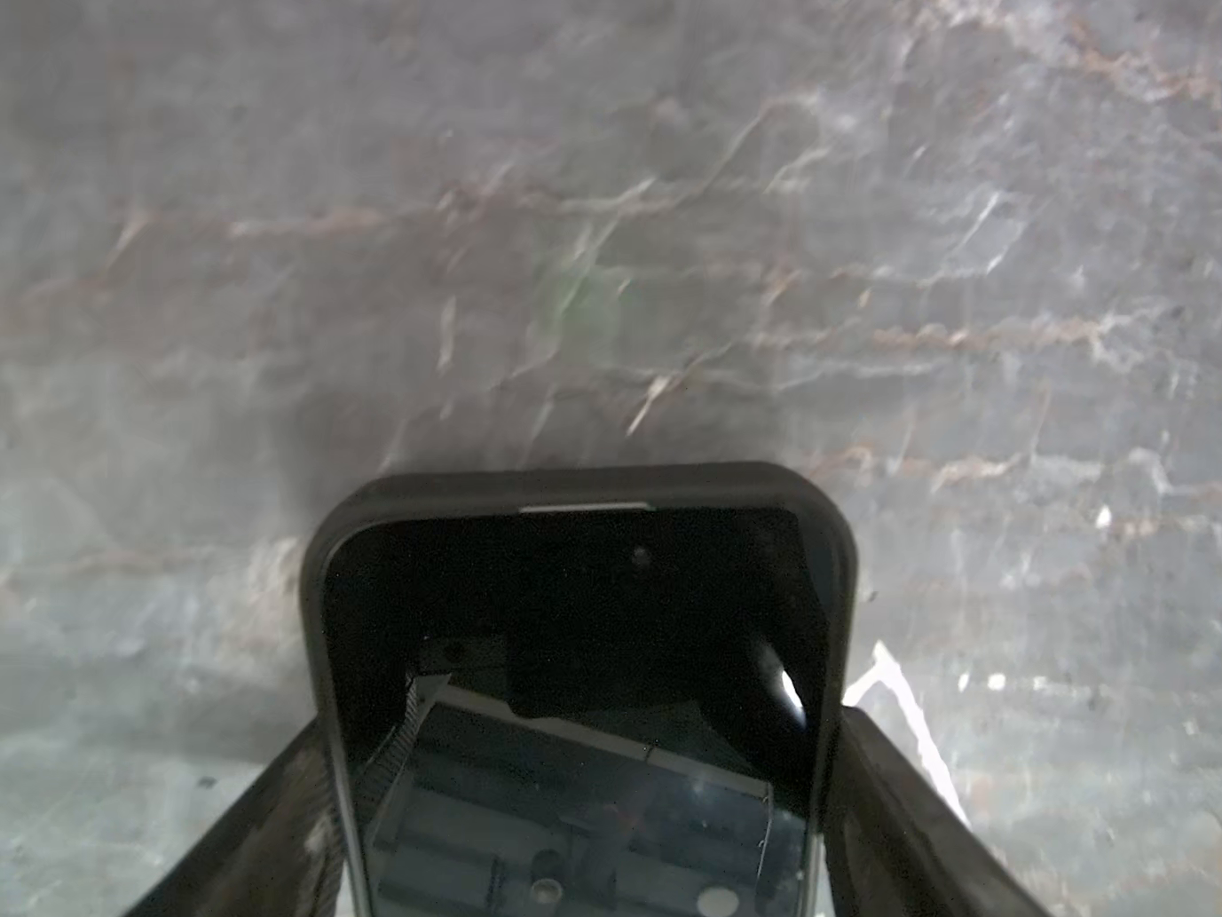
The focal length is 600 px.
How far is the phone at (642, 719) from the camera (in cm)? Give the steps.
True span ~ 7.4 cm
Endpoints: (319, 719), (836, 719)
Apparent span = 836 - 319 = 517 px
Distance from the camera = focal length * true span / apparent span = 600 * 7.4 / 517 = 8.6 cm
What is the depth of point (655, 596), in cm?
8.1
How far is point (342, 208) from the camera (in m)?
0.076
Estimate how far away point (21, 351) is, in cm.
7.5
